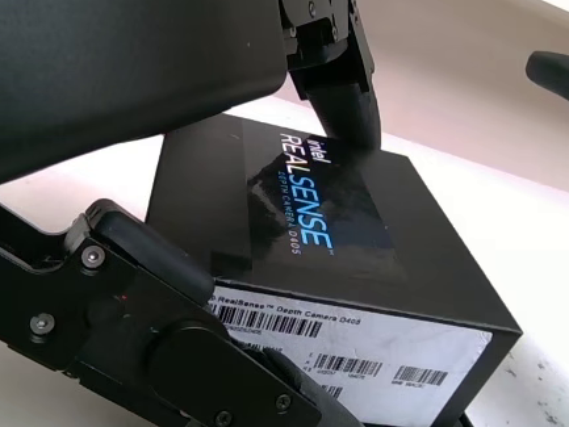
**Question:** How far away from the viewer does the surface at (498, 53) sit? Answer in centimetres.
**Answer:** around 61.3 cm

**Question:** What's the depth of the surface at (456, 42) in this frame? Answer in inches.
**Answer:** around 23.4 in

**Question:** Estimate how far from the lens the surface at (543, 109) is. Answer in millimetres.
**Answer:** around 664 mm

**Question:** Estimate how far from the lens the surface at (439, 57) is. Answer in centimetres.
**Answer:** around 59.6 cm

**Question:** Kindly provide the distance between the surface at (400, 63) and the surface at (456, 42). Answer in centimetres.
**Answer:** around 6.9 cm

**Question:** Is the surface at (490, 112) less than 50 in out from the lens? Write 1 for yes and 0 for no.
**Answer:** 1

